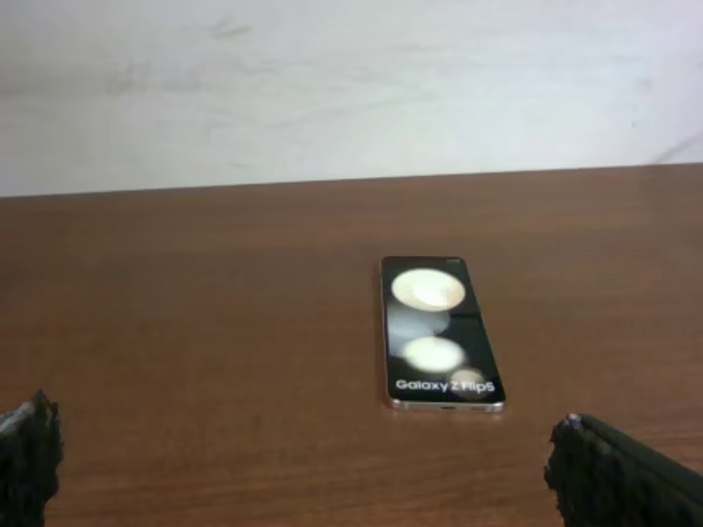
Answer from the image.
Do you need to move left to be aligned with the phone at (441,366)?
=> No
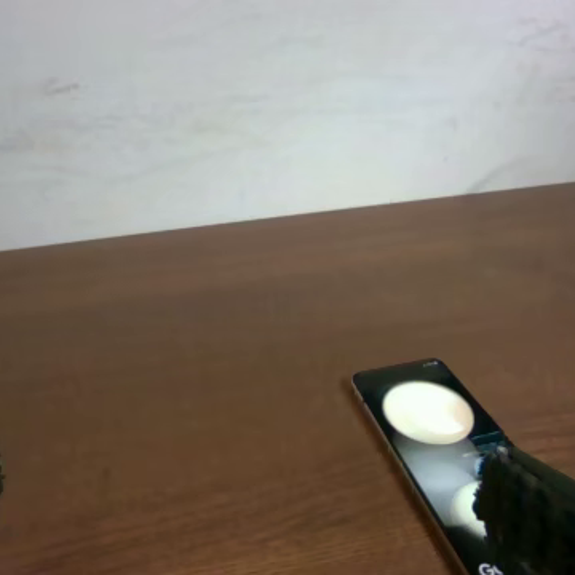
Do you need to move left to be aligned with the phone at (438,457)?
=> No
